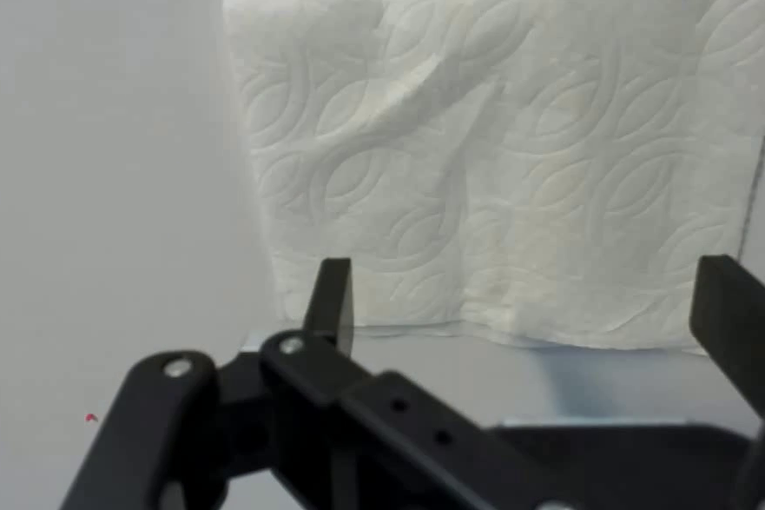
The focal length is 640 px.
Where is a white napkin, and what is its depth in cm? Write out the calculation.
Position in the image: (509, 147)
Endpoints: (251, 173), (761, 155)
Size in the image = √((761 - 251)² + (173 - 155)²) = 510 px
True size ≈ 18.2 cm
Distance from the camera = focal length × true size / size in the image = 640 × 18.2 / 510 = 22.8 cm
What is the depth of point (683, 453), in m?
0.090
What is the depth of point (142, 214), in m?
0.262
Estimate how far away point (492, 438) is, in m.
0.085
